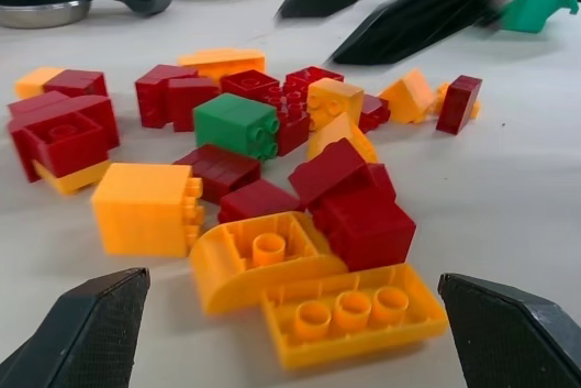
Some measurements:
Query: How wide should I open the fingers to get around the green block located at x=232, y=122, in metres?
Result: Approx. 0.047 m.
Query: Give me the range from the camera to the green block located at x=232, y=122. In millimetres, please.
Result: Approx. 236 mm.
